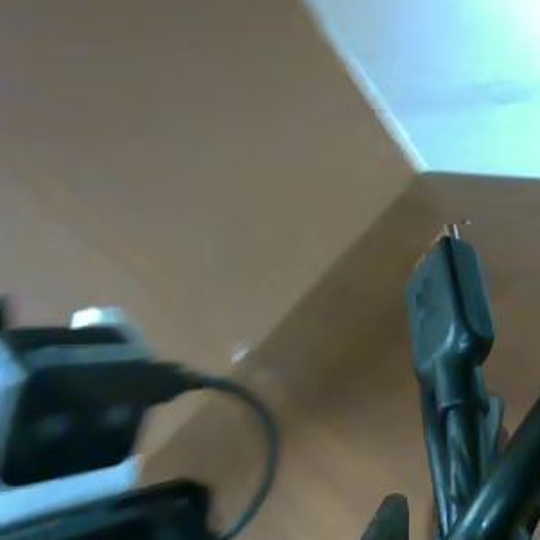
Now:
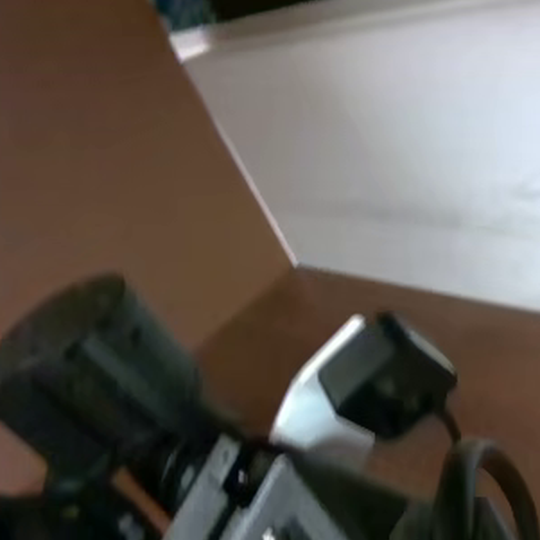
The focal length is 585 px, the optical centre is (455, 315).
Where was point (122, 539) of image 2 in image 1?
moved
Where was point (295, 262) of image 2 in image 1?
[422, 167]
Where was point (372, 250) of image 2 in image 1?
[497, 143]
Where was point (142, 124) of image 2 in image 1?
[247, 38]
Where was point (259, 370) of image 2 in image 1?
[391, 284]
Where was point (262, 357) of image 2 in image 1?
[394, 271]
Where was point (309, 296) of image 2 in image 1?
[436, 203]
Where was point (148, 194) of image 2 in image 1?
[263, 113]
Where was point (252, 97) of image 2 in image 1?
out of view
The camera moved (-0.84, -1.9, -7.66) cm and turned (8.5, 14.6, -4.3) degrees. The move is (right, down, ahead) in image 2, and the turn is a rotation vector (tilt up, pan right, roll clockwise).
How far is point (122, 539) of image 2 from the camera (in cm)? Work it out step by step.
In image 1: it moved, so can't triangulate
Estimated depth ≈ 23.2 cm
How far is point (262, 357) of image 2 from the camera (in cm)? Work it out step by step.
In image 1: (394, 271)
Lens distortion: small
Corrected for the turn = (394, 271) rotated by (-8.5, -14.6, 4.3) degrees = (236, 348)
Parallax in x = 236 - 262 = -26 px
Pixels from centre = 236 - 455 = -219 px
Depth = (focal length · move right - pixels from centre · move ahead) / parallax = (585 · (-0.84) - (-219) · (-7.66)) / (-26) = (-491.4 - 1677.54) / (-26) = -2168.94 / (-26) = 83.4 cm
